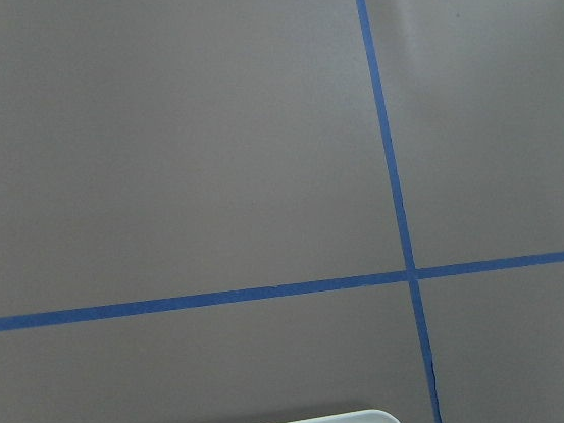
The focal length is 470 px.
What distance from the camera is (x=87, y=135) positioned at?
40.7 cm

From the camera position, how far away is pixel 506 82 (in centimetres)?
52.8

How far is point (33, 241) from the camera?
37.8 cm

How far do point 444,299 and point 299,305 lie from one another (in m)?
0.142

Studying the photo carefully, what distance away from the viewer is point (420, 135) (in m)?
0.485

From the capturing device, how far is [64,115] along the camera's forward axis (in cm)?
40.6

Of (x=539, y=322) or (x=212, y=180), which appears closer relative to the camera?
(x=212, y=180)

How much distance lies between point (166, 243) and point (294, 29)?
251 millimetres

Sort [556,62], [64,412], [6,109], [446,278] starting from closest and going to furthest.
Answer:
1. [64,412]
2. [6,109]
3. [446,278]
4. [556,62]

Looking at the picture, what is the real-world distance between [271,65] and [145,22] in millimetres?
125

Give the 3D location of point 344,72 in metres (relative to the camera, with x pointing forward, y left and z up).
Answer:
(0.481, -0.063, 0.142)

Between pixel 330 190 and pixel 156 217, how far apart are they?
0.161 m

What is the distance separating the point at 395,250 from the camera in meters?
0.449

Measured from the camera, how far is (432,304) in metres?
0.445

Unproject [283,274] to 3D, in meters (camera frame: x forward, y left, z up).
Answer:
(0.419, -0.001, -0.056)

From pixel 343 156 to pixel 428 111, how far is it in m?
0.113

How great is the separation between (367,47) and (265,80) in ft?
0.395

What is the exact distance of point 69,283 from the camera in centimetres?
37.7

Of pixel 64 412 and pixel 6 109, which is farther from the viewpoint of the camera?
pixel 6 109

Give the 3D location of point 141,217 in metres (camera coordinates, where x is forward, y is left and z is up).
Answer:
(0.402, 0.119, -0.005)

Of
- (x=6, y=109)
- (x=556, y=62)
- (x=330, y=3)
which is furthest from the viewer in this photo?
(x=556, y=62)

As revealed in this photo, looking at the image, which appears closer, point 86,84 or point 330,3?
point 86,84

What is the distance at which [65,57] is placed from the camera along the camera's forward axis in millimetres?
418
